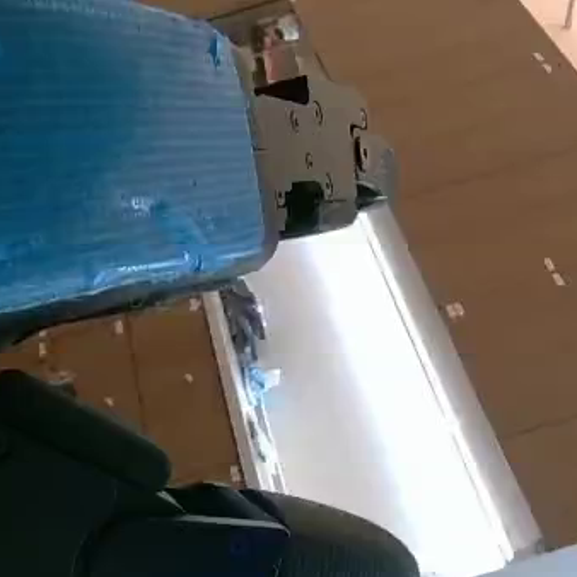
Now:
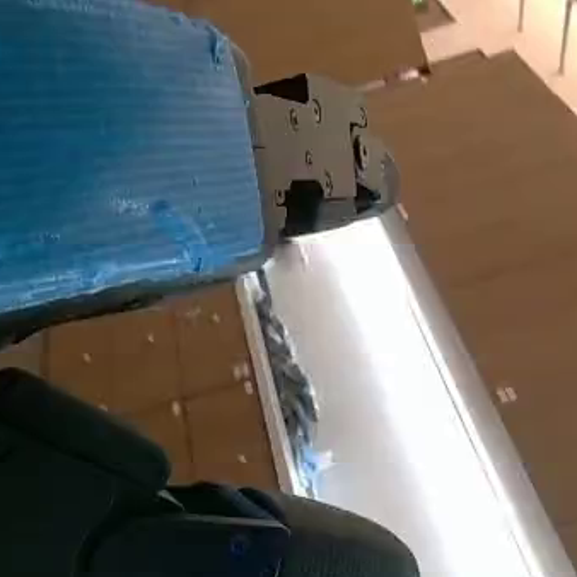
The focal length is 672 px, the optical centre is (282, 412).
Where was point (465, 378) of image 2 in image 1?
[414, 293]
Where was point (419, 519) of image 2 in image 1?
[366, 436]
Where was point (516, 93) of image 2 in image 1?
out of view
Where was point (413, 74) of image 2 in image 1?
out of view
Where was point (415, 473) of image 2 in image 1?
[364, 390]
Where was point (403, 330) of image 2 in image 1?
[353, 244]
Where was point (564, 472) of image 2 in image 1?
[509, 387]
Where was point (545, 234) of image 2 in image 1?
[498, 145]
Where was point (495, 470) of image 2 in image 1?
[443, 386]
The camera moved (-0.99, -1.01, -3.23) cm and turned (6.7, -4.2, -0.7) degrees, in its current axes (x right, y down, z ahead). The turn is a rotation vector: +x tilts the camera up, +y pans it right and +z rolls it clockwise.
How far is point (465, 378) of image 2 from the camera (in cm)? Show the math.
In image 1: (414, 293)
Lens distortion: small
Without the rotation = (414, 293) rotated by (-6.7, 4.2, 0.7) degrees = (465, 373)
Disparity in y = 373 - 378 = -5 px, too small to triangulate
Estimated depth ≈ 222.5 cm
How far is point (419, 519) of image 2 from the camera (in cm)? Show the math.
In image 1: (366, 436)
Lens distortion: small
Without the rotation = (366, 436) rotated by (-6.7, 4.2, 0.7) degrees = (417, 518)
Disparity in x = 417 - 419 = -2 px, too small to triangulate
Estimated depth ≈ 212.2 cm
